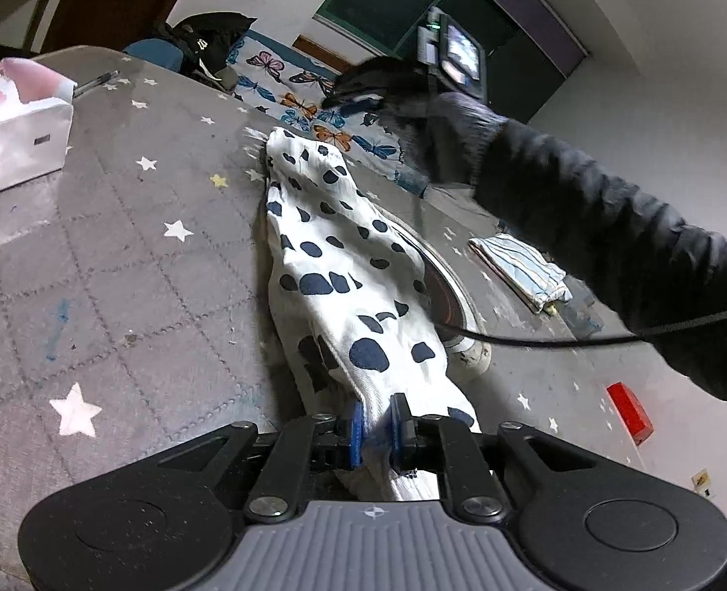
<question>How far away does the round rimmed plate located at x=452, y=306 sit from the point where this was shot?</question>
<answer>Its depth is about 0.459 metres.</answer>
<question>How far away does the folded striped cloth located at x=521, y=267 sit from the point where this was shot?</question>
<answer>Its depth is about 0.713 metres.</answer>
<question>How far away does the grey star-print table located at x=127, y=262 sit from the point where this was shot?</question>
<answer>Its depth is about 0.199 metres.</answer>
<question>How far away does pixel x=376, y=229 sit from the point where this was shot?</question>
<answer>Its depth is about 0.447 metres.</answer>
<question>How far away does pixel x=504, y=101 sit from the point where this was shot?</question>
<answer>Its depth is about 2.825 metres.</answer>
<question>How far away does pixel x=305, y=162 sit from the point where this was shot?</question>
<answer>Its depth is about 0.463 metres.</answer>
